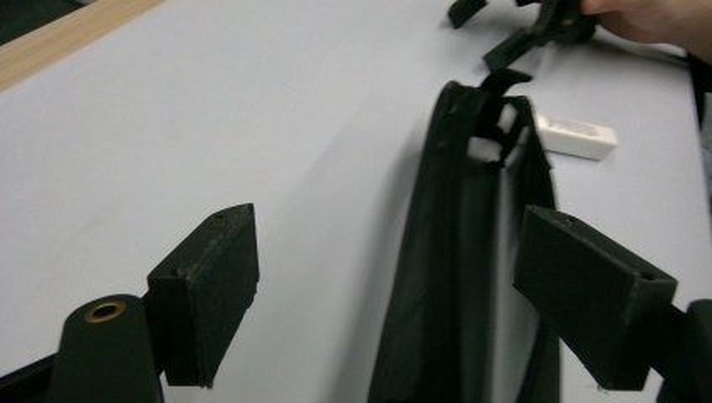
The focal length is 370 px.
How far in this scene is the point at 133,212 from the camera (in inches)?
8.91

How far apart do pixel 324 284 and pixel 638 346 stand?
15.7 centimetres

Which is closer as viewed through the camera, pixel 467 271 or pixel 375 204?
pixel 467 271

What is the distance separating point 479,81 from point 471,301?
21.4 centimetres

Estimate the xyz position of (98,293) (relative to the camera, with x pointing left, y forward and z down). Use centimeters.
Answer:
(13.9, 19.5, 4.9)

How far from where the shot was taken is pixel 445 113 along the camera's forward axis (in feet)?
0.70

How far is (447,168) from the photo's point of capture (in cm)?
19.4

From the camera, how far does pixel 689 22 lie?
0.32 metres

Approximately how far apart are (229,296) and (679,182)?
1.095ft

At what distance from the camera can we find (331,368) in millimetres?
181

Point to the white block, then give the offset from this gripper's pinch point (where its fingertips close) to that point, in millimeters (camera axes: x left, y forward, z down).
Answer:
[576, 136], offset (-152, 151, -55)

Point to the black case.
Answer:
(457, 252)

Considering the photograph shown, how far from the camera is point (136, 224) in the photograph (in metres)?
0.22

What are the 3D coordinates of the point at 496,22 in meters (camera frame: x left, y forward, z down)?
(-0.153, 0.395, -0.196)

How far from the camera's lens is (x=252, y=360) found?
0.18m

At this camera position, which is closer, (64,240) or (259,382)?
(259,382)

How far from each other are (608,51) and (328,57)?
293 millimetres

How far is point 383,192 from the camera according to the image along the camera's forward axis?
0.25m

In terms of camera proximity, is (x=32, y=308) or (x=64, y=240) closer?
(x=32, y=308)
